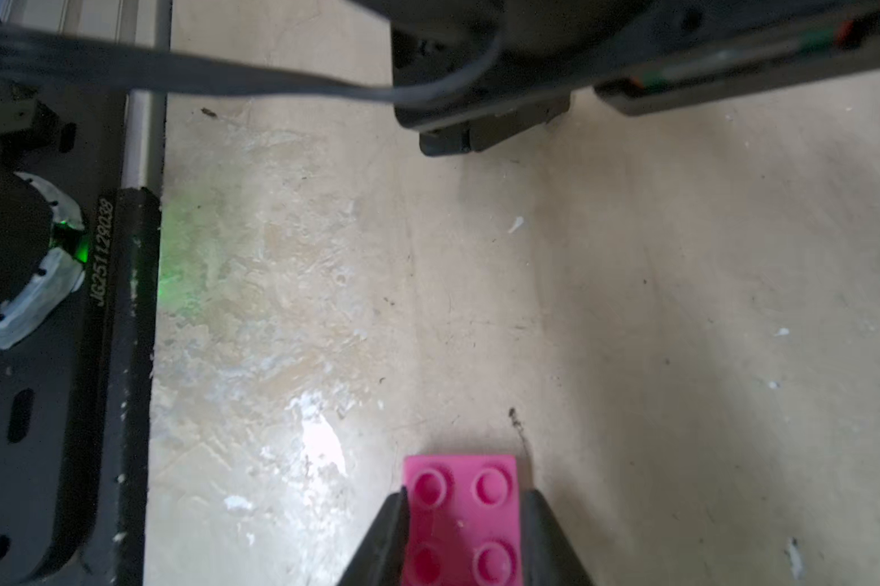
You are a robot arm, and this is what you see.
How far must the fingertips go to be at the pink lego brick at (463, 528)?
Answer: approx 4 millimetres
